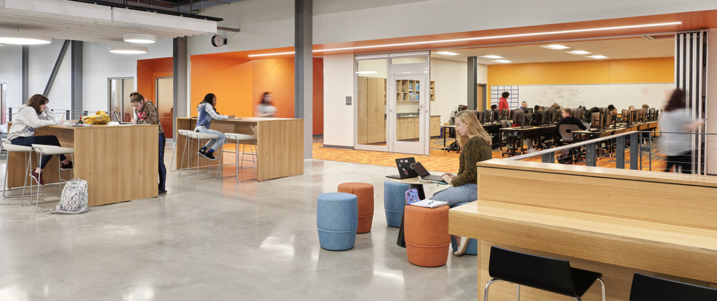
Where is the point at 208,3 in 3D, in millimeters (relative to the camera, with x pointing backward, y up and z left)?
(-13281, 3841, 3908)

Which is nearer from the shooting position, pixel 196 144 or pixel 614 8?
pixel 614 8

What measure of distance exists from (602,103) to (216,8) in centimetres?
1321

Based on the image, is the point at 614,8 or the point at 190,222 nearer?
the point at 190,222

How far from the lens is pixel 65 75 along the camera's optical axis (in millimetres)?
18406

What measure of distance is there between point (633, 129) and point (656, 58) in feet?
19.2

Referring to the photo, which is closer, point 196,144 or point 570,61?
point 196,144

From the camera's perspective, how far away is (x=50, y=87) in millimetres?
18969

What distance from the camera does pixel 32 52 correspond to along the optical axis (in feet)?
65.4

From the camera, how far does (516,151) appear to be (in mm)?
12430

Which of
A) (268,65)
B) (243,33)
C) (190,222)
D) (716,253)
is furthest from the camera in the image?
(268,65)

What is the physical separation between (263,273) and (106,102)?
1581cm

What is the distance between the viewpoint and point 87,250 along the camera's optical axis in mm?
4430

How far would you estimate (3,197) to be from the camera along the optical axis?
6.84 m

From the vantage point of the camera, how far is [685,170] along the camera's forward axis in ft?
18.8

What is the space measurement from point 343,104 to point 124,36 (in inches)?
230

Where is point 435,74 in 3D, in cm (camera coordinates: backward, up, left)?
(-1647, 244, -249)

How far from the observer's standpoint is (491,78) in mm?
20094

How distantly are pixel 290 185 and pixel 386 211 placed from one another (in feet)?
9.86

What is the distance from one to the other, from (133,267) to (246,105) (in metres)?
12.2

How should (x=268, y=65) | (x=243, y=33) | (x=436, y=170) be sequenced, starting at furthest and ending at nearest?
(x=268, y=65), (x=243, y=33), (x=436, y=170)

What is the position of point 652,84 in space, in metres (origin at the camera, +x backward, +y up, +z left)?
(-16.80, 2.17, -9.68)

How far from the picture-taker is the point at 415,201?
4371mm
